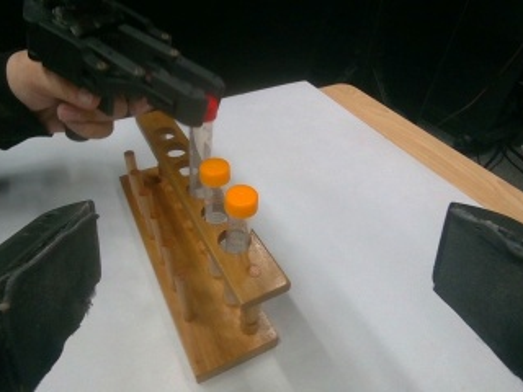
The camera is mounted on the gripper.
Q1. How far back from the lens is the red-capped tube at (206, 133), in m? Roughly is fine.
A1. Around 0.24 meters.

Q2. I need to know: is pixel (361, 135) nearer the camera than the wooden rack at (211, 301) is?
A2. No

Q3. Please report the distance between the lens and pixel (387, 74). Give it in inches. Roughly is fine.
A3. Approximately 60 inches.

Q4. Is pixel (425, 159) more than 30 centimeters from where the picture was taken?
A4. Yes

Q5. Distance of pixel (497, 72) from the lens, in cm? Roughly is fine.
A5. That's 130 centimeters.

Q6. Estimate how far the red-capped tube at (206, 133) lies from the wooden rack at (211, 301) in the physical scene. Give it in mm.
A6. About 136 millimeters apart.

